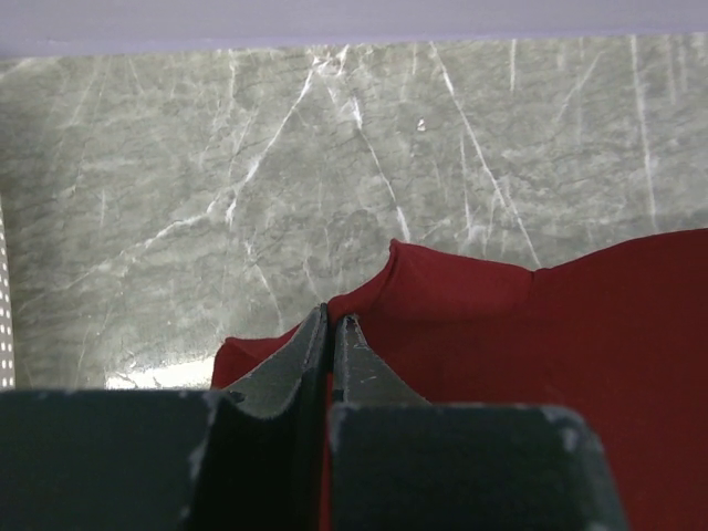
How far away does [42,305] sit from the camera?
1.001 feet

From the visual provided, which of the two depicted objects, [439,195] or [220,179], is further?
[439,195]

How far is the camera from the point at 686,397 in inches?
14.27

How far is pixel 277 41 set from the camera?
0.388 metres

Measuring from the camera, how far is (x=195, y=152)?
0.352 meters

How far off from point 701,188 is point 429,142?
29.4 cm

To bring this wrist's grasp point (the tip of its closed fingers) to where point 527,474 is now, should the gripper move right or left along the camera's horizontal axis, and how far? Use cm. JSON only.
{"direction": "right", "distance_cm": 1.8}

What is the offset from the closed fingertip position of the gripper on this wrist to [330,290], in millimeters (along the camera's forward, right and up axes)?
(196, -12, 0)

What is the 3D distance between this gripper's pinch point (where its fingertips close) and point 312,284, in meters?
0.196

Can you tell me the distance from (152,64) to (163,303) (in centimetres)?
20.6

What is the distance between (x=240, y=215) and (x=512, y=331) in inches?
9.47

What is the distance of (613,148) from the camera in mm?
432

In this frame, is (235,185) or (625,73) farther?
(625,73)

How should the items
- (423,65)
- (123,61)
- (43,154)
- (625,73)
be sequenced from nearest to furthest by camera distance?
(43,154)
(123,61)
(423,65)
(625,73)

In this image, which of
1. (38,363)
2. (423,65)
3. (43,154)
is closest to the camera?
(38,363)

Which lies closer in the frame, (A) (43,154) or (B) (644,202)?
(A) (43,154)

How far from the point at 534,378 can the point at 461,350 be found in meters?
0.067

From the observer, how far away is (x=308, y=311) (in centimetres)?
33.8

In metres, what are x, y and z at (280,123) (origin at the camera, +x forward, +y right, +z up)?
(0.372, -0.062, 0.125)

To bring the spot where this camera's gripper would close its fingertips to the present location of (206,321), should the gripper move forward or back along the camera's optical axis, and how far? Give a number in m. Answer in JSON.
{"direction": "forward", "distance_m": 0.173}

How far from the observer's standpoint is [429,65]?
415mm

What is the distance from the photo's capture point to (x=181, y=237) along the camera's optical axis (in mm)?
334

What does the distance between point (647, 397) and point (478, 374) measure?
0.498ft

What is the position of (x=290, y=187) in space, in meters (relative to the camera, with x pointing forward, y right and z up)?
(0.359, -0.051, 0.067)

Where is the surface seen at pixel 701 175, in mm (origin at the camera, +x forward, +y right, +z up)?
(444, 363, 97)

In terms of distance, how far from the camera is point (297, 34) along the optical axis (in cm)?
38.9

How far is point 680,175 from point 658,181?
3.0cm
